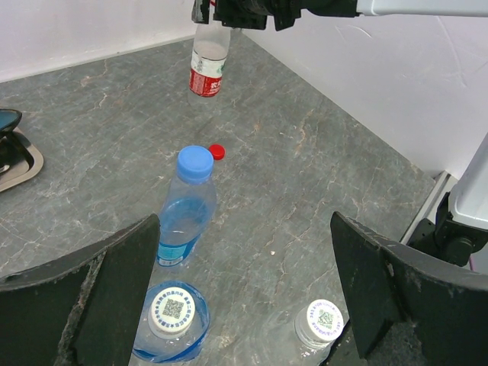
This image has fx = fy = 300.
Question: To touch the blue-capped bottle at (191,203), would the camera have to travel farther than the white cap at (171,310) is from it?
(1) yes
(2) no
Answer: 1

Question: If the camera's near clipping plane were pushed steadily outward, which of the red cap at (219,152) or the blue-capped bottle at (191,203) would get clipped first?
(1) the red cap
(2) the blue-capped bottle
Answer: 2

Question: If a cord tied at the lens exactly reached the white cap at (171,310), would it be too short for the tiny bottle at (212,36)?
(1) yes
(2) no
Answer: 1

